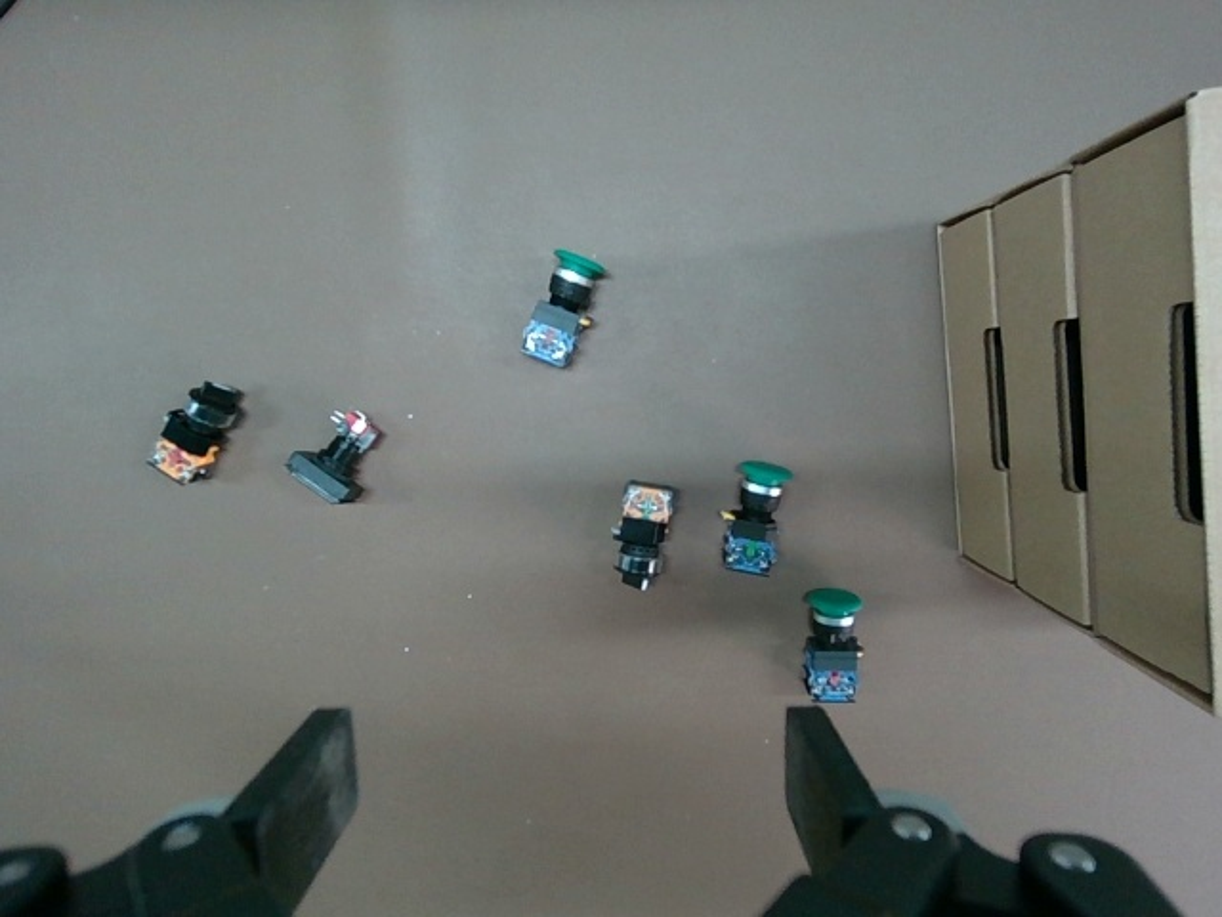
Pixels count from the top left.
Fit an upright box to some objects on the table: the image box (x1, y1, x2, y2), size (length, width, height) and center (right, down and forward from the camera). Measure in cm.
1. beige cardboard box: [993, 172, 1090, 625]; [22.8, 1.6, 16.2]; [24.2, -3.7, 45.5] cm
2. green push button switch: [737, 460, 792, 487]; [3.4, 1.6, 2.7]; [11.1, 1.0, 53.7] cm
3. green push button switch: [804, 588, 863, 619]; [3.8, 1.7, 2.9]; [16.2, 10.6, 54.3] cm

